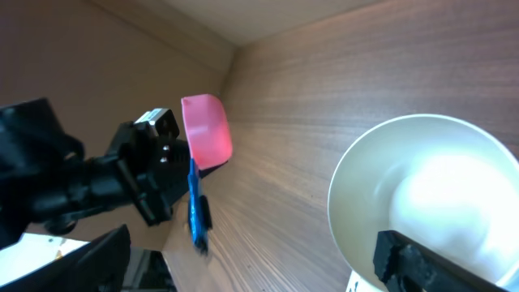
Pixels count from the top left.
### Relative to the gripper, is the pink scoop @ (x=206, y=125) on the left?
yes

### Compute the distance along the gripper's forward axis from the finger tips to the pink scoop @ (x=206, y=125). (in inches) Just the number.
6.5

